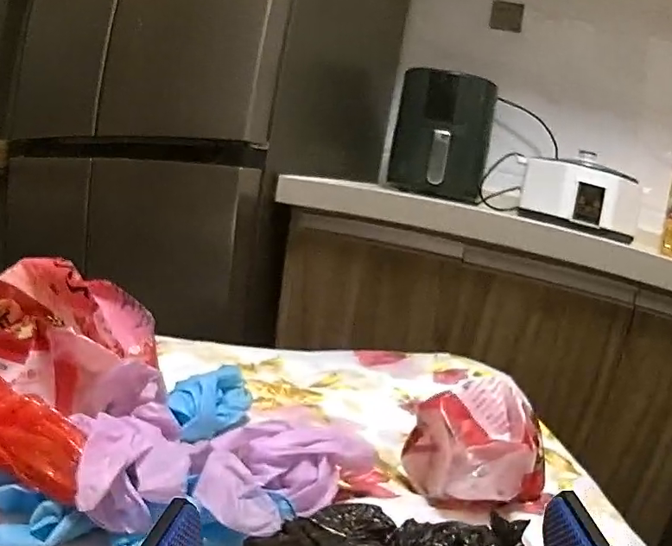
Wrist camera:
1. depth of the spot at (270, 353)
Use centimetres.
51.6 cm
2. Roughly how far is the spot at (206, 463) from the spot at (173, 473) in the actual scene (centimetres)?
1.5 cm
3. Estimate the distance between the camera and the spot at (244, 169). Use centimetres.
83.9 cm
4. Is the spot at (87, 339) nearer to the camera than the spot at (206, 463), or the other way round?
The spot at (206, 463)
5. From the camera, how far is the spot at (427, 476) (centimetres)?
28.8 cm
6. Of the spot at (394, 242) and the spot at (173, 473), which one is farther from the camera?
The spot at (394, 242)
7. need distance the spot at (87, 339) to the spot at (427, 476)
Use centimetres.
21.2 cm
